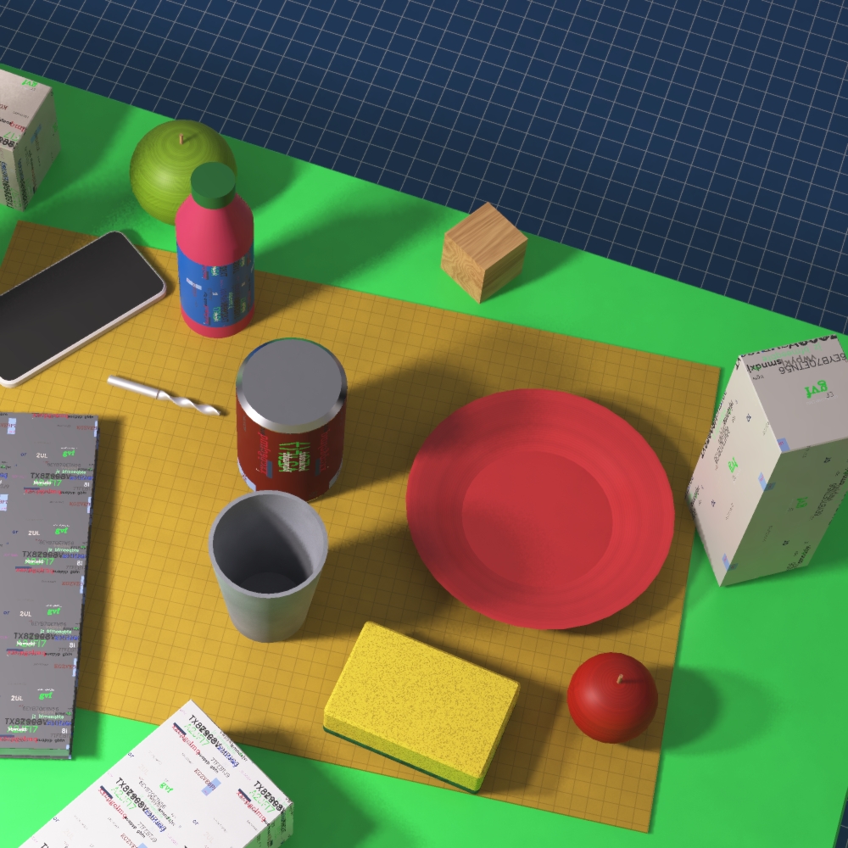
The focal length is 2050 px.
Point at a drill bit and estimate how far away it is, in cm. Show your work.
Location: (159, 395)
Opposite edges: (107, 379), (220, 413)
Span in pixels = sqrt((220 - 107)^2 + (413 - 379)^2) = 118 px
Real span: about 8.5 cm
Distance = focal length * real span / span in pixels = 2050 * 8.5 / 118 = 147.7 cm
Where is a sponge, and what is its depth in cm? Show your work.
Location: (421, 706)
Opposite edges: (342, 673), (500, 740)
Span in pixels = sqrt((500 - 342)^2 + (740 - 673)^2) = 172 px
Real span: about 11.1 cm
Distance = focal length * real span / span in pixels = 2050 * 11.1 / 172 = 132.3 cm
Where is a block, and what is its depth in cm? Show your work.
Location: (483, 253)
Opposite edges: (455, 281), (511, 223)
Span in pixels = sqrt((511 - 455)^2 + (281 - 223)^2) = 81 px
Real span: about 6.1 cm
Distance = focal length * real span / span in pixels = 2050 * 6.1 / 81 = 154.4 cm
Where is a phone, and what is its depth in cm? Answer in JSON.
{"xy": [73, 304], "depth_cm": 149.5}
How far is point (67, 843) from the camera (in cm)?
124.6
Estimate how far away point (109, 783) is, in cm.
126.7
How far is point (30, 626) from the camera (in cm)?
135.8
